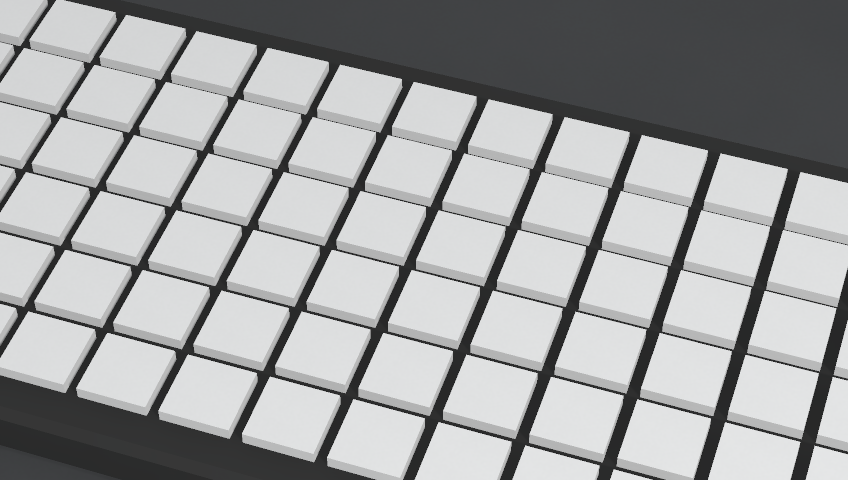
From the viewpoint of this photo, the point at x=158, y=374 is 44.7 centimeters away.
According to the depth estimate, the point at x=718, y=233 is 47.3 centimeters from the camera.
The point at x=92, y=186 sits 48.8 centimeters from the camera.
